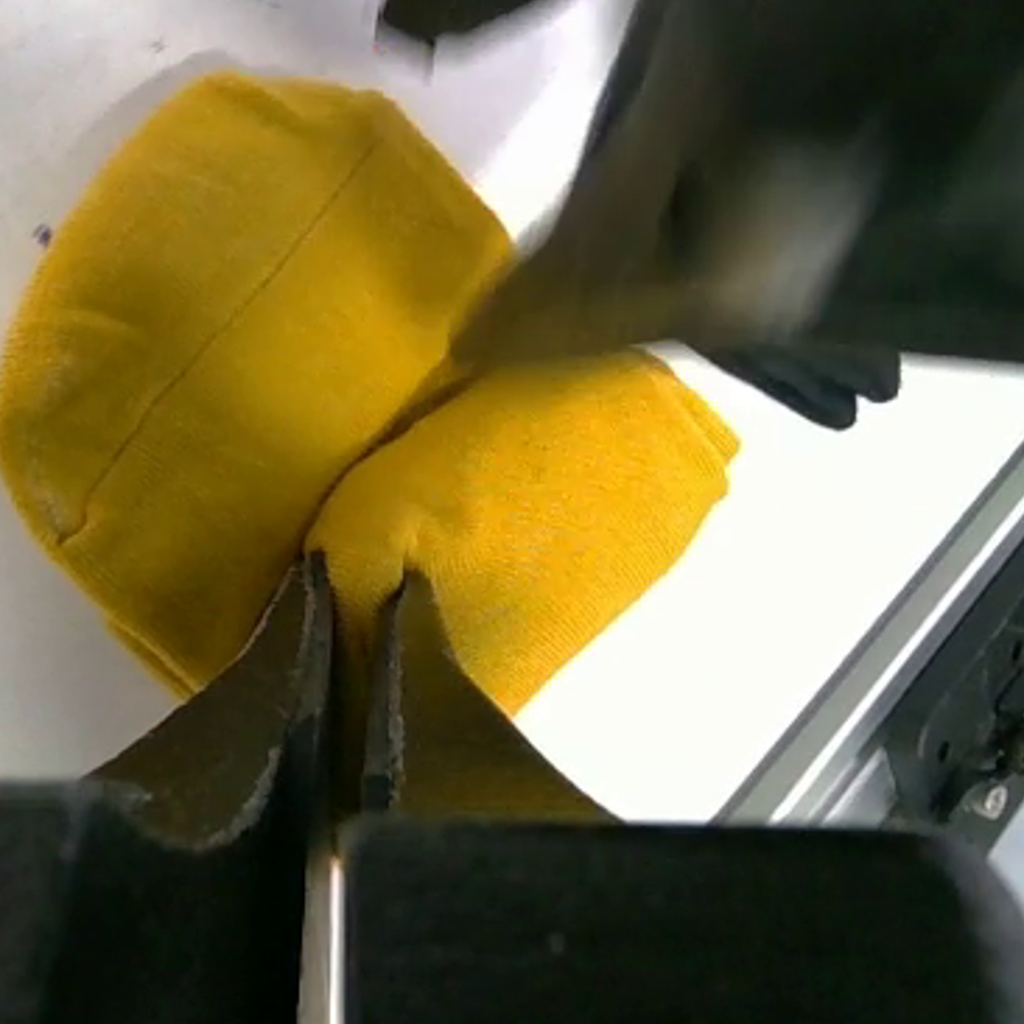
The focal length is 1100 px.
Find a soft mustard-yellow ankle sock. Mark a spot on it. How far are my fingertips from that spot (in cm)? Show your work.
Where the fingertips would meet: at (369, 593), depth ≈ 14.9 cm
Soft mustard-yellow ankle sock: at (264, 275), depth ≈ 14.3 cm
Ahead = object depth - fingertip depth = 14.3 - 14.9 = -0.6 cm
Right of the fingertips ≈ -1.3 cm
Down from the fingertips ≈ -4.2 cm
Distance = sqrt(ahead^2 + right^2 + down^2) = sqrt((-0.6)^2 + (-1.3)^2 + (-4.2)^2) = 4.4 cm
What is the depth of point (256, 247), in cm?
14.2
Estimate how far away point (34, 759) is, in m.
0.147
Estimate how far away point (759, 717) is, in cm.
25.2
